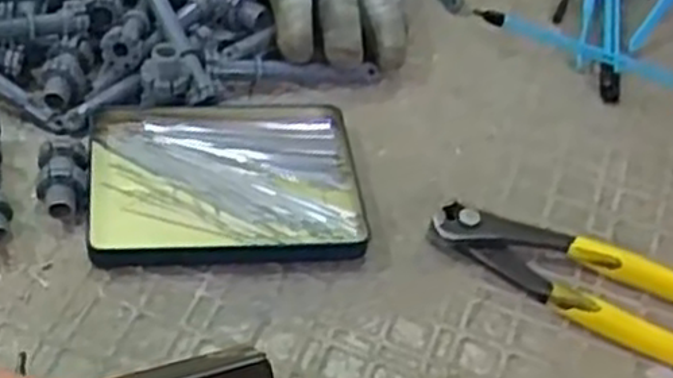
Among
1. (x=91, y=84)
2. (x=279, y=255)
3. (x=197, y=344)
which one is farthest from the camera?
(x=91, y=84)

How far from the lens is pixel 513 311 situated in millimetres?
428

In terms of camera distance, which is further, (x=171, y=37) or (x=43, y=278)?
(x=171, y=37)

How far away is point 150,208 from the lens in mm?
435

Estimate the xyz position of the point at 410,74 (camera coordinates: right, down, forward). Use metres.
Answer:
(0.038, -0.061, 0.530)

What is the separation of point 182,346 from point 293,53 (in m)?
0.184

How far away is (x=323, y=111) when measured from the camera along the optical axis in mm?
495

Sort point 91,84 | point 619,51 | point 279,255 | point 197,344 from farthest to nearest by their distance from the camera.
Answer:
1. point 619,51
2. point 91,84
3. point 279,255
4. point 197,344

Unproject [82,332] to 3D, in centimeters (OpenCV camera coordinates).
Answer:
(-10.7, 6.1, 38.2)

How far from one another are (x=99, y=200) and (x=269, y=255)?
0.281ft

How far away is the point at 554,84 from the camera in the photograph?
541 millimetres

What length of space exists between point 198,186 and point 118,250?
56 mm

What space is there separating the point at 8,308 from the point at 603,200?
29.0 cm

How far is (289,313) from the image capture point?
407 mm

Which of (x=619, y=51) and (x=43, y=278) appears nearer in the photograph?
(x=43, y=278)

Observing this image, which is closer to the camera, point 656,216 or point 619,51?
point 656,216

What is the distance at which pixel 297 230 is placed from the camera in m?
0.437

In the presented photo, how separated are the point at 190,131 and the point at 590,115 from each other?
0.213 meters

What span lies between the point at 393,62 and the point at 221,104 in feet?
0.310

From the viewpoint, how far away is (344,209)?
44.8 cm

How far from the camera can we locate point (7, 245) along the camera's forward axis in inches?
15.94

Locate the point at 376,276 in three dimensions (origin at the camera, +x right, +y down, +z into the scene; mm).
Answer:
(18, 40, 429)

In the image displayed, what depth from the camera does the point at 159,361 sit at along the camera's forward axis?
0.380 meters
